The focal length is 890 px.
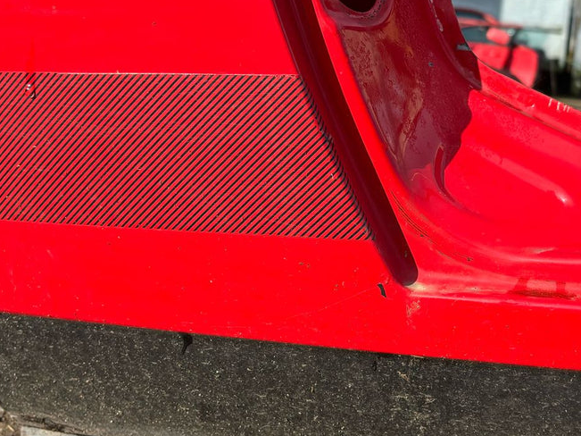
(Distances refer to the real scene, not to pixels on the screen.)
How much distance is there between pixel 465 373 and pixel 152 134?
0.58m

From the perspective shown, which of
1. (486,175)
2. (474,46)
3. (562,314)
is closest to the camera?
(562,314)

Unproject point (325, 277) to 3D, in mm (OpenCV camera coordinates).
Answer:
(53, 87, 1340)

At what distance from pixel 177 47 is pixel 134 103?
11 cm

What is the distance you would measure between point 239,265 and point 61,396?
0.45 m

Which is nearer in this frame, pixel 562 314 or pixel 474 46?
pixel 562 314

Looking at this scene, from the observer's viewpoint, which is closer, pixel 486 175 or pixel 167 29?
pixel 167 29

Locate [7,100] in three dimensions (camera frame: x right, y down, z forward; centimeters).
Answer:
(-44, -18, 141)

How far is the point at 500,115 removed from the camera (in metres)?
1.80

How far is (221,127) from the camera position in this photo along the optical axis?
1.32 meters

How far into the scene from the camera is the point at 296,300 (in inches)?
53.8

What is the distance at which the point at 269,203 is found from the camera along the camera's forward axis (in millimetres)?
1333

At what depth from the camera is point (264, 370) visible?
4.71 feet

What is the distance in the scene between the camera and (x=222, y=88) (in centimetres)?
130

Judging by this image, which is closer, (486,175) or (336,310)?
(336,310)

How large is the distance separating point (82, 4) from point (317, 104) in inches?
15.0

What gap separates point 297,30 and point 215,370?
56 cm

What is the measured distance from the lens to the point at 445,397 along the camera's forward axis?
4.40 feet

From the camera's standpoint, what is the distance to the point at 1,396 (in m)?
1.68

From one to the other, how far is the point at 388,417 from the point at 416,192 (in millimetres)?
350

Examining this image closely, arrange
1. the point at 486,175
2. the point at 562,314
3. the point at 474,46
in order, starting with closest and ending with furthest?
1. the point at 562,314
2. the point at 486,175
3. the point at 474,46

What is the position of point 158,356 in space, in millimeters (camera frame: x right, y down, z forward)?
(-211, 220, 1492)

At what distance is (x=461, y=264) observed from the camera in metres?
1.32
